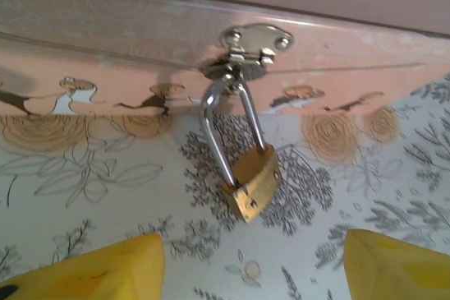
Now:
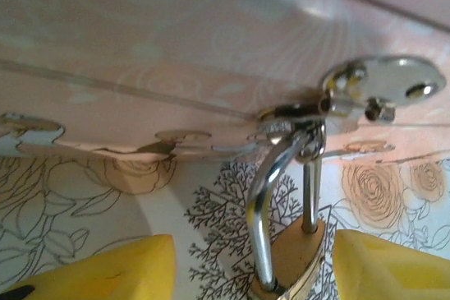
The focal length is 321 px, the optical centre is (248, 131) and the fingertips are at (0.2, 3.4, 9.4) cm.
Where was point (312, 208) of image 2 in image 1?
[258, 131]
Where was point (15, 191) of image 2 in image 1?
[69, 135]
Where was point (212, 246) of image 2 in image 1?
[200, 171]
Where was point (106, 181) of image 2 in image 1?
[125, 129]
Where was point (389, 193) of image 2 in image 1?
[344, 135]
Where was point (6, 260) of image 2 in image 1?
[68, 177]
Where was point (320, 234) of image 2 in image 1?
[269, 152]
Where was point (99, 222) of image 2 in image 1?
[122, 155]
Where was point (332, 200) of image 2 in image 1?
[293, 141]
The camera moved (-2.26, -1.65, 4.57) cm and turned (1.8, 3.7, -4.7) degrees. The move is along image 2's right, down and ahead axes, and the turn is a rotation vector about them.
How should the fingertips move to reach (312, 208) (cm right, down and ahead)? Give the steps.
In image 1: (258, 131)
Lens distortion: small
With the camera's turn undone = (258, 131) rotated by (-1.8, -3.7, 4.7) degrees = (237, 141)
Parallax in x = 237 − 312 = -75 px
Pixels from centre = 237 − 248 = -11 px
Depth = (focal length × move right − pixels from centre × move ahead) / parallax = (321 × (-2.26) − (-11) × 4.57) / (-75) = (-725.46 − (-50.27)) / (-75) = -675.19 / (-75) = 9.0 cm
Right of the camera = (x − centre x) × depth / focal length = (312 − 248) × 9.0 / 321 = 1.8 cm
Down from the camera = (y − centre y) × depth / focal length = (208 − 131) × 9.0 / 321 = 2.2 cm
Offset = (right, down, depth) − fingertips = (1.8, 2.2, 9.0) − (0.2, 3.4, 9.4) = (1.6, -1.2, -0.4) cm
Between the fingers? maybe
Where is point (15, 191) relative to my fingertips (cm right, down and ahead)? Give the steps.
In image 1: (69, 135)
Lens distortion: small
With the camera's turn undone = (69, 135) rotated by (-1.8, -3.7, 4.7) degrees = (41, 129)
Parallax in y = 129 − 191 = -62 px
Pixels from centre = 129 − 131 = -2 px
Depth = (focal length × move down − pixels from centre × move ahead) / parallax = (321 × (-1.65) − (-2) × 4.57) / (-62) = (-529.65 − (-9.14)) / (-62) = -520.51 / (-62) = 8.4 cm
Right of the camera = (x − centre x) × depth / focal length = (15 − 248) × 8.4 / 321 = -6.1 cm
Down from the camera = (y − centre y) × depth / focal length = (191 − 131) × 8.4 / 321 = 1.6 cm
Offset = (right, down, depth) − fingertips = (-6.1, 1.6, 8.4) − (0.2, 3.4, 9.4) = (-6.3, -1.8, -1.0) cm
Between the fingers? no
